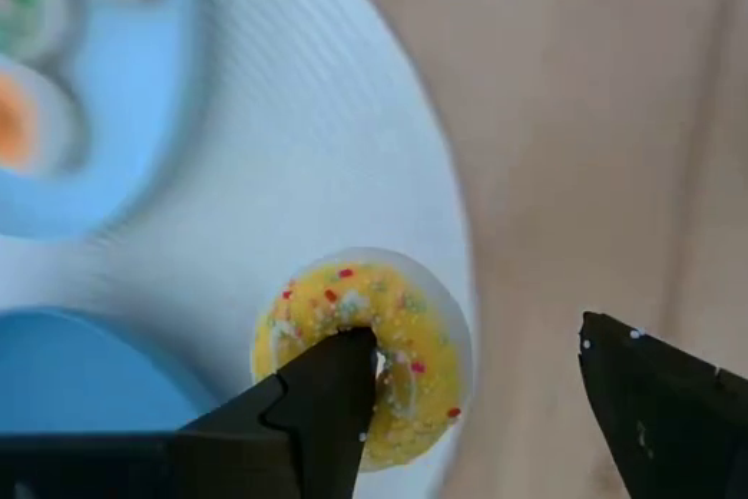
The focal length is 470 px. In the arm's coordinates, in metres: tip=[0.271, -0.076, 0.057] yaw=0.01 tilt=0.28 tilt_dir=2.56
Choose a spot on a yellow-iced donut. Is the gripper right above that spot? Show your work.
Yellow-iced donut: at (358, 293)
Going straight down, the gripper lands at: (474, 326)
Offset right in the image ~ -0.022 m
Offset up in the image ~ 0.012 m
Image right, in the arm's axes = (cos(yaw), sin(yaw)) = (cos(0.01), sin(0.01)) = (1.000, 0.010)
Image up, in the arm's axes = (-sin(yaw), cos(yaw)) = (-0.010, 1.000)
Move = offset right * image right + offset up * image up = -0.022 * (1.000, 0.010) + 0.012 * (-0.010, 1.000) = (-0.022, 0.012) m
Target = tip + move = (0.271, -0.076) + (-0.022, 0.012) = (0.249, -0.064) m
Distance to move = sqrt((-0.022)**2 + 0.012**2) = 0.025 m
Lined up (within 0.02 m)? 0.025 >= 0.02, so no
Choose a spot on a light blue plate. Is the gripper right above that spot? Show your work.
Light blue plate: at (129, 66)
Going straight down, the gripper lands at: (474, 326)
Offset right in the image ~ -0.162 m
Offset up in the image ~ 0.079 m
Image right, in the arm's axes = (cos(yaw), sin(yaw)) = (cos(0.01), sin(0.01)) = (1.000, 0.010)
Image up, in the arm's axes = (-sin(yaw), cos(yaw)) = (-0.010, 1.000)
Move = offset right * image right + offset up * image up = -0.162 * (1.000, 0.010) + 0.079 * (-0.010, 1.000) = (-0.163, 0.077) m
Target = tip + move = (0.271, -0.076) + (-0.163, 0.077) = (0.108, 0.001) m
Distance to move = sqrt((-0.163)**2 + 0.077**2) = 0.180 m
Lined up (within 0.02 m)? 0.180 >= 0.02, so no
